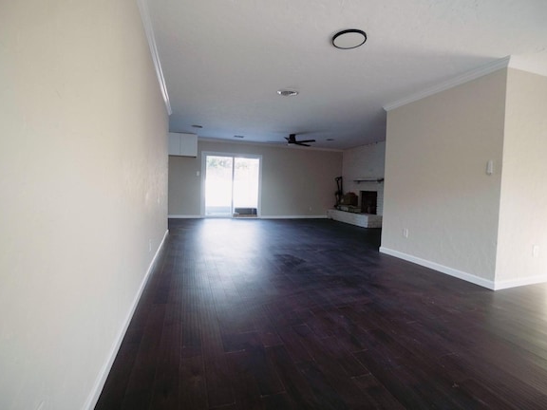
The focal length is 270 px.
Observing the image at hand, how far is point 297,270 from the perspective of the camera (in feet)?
11.2

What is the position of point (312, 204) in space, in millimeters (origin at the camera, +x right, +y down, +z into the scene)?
(1385, -19, 9325)

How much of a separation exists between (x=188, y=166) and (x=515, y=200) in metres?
7.33

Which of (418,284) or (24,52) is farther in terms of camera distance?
(418,284)

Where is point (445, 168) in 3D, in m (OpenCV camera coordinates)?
(2.20, -0.47, 3.37)

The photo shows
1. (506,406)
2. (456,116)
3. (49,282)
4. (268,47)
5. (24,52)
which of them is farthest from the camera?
(456,116)

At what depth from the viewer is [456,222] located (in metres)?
3.25

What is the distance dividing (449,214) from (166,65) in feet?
12.7

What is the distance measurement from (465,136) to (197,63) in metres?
3.24

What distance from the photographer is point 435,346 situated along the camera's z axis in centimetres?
180

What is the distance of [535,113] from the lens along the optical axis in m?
2.94

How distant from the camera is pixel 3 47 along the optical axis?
607 mm

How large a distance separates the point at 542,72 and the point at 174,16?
390 centimetres

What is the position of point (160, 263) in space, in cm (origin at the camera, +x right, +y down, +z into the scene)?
(-147, 76, 348)

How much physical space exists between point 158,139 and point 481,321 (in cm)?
404

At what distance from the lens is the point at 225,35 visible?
244cm

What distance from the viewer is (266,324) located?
204 centimetres

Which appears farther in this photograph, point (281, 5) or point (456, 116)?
point (456, 116)

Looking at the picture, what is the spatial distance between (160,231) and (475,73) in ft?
15.3

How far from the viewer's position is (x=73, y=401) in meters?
1.04

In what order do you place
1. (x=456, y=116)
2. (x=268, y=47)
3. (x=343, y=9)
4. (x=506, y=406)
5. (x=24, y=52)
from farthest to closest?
(x=456, y=116), (x=268, y=47), (x=343, y=9), (x=506, y=406), (x=24, y=52)

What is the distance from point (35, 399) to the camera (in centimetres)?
78

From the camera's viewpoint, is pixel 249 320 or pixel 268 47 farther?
pixel 268 47
